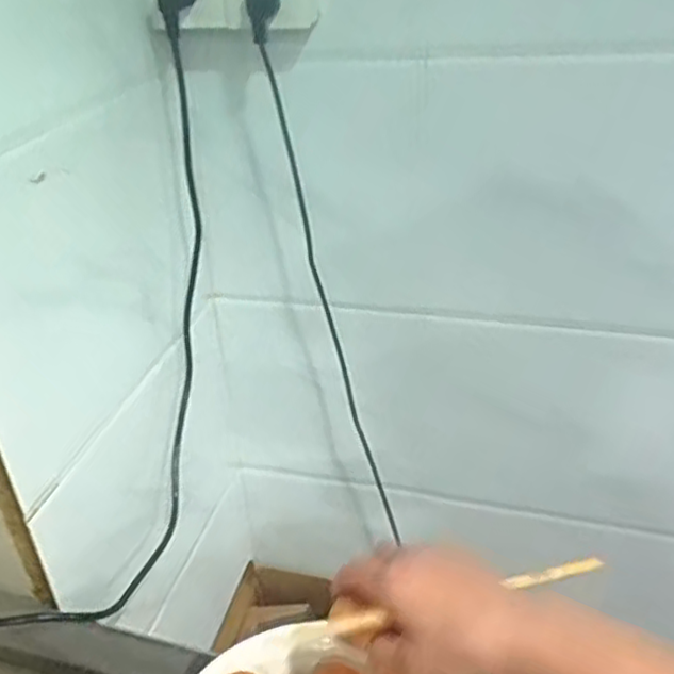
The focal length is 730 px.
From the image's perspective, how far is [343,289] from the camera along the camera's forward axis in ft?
3.542

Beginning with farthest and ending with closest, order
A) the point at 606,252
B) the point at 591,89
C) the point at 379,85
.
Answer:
the point at 606,252 > the point at 379,85 > the point at 591,89

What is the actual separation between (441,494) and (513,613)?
0.585m

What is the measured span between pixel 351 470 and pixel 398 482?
8.4 cm

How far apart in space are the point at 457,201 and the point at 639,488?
0.413m

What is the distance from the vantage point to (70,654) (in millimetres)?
629

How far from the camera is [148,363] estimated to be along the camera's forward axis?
2.654 feet

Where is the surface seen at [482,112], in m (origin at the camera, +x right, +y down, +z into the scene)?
(0.150, -0.232, 0.757)

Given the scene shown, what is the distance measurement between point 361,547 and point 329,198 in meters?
0.532

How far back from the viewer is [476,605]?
0.421m

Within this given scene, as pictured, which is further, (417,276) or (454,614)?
(417,276)

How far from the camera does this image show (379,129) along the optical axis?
2.834 feet

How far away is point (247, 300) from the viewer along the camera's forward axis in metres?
0.929

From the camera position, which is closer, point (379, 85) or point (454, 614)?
point (454, 614)

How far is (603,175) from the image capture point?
766 mm

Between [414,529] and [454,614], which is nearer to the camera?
[454,614]

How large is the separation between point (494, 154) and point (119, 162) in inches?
15.94

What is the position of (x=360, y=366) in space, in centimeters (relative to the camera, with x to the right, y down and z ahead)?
(2.9, 3.7, 90.4)

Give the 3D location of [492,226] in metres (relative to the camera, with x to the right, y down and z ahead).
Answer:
(0.193, -0.138, 0.919)

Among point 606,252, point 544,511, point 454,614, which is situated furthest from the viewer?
point 544,511

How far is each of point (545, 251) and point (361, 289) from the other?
27.6 centimetres

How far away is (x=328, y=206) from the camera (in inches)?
39.74

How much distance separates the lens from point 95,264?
29.08 inches
